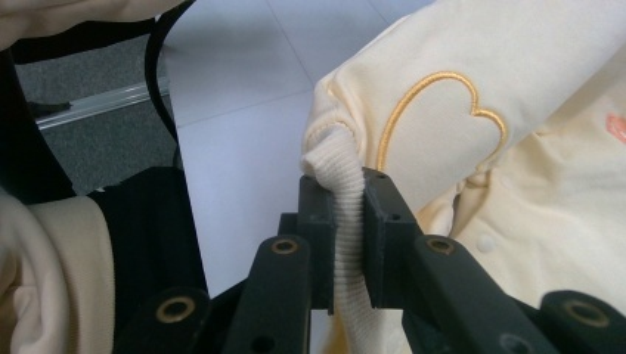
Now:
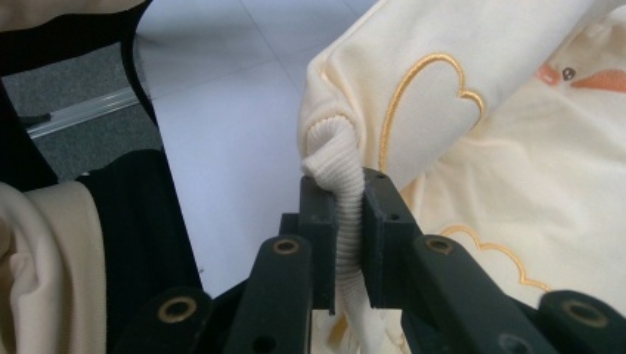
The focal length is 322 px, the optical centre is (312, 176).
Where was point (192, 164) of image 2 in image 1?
[217, 208]
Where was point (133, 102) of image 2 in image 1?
[152, 96]
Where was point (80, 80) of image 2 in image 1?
[101, 70]
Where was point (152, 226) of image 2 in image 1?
[167, 260]
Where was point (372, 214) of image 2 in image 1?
on the gripper
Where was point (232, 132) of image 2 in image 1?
[262, 172]
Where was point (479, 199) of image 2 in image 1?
[541, 280]
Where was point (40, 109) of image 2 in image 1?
[60, 97]
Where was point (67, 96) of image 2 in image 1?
[87, 86]
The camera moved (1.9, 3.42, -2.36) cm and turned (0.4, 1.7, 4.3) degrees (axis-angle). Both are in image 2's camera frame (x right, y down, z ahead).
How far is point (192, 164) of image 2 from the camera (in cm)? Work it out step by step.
In image 1: (217, 208)
Lens distortion: small
Corrected for the turn = (217, 208) rotated by (-0.4, -1.7, -4.3) degrees = (209, 218)
Parallax in y = 218 - 164 = 54 px
Pixels from centre = 218 - 176 = 42 px
Depth = (focal length · move down - pixels from centre · move ahead) / parallax = (322 · 3.42 - 42 · (-2.36)) / 54 = (1101.24 - (-99.12)) / 54 = 1200.36 / 54 = 22.2 cm
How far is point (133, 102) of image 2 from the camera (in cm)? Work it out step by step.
In image 1: (152, 96)
Lens distortion: small
Corrected for the turn = (152, 96) rotated by (-0.4, -1.7, -4.3) degrees = (135, 110)
Parallax in y = 110 - 102 = 8 px, too small to triangulate
Estimated depth ≈ 113.7 cm
